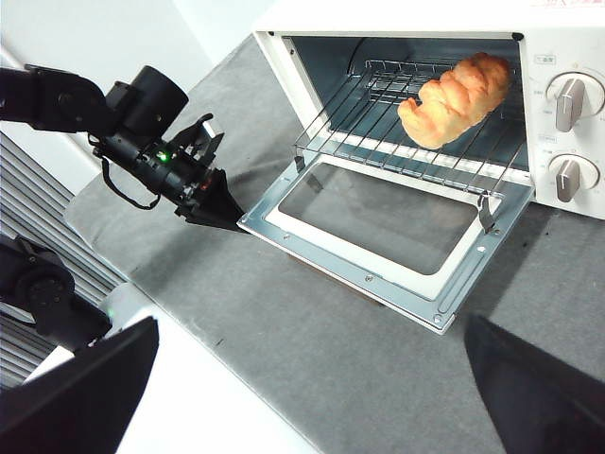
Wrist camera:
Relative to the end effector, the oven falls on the right.
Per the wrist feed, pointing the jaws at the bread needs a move up.
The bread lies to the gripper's right.
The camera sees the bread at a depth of 15.3 inches.
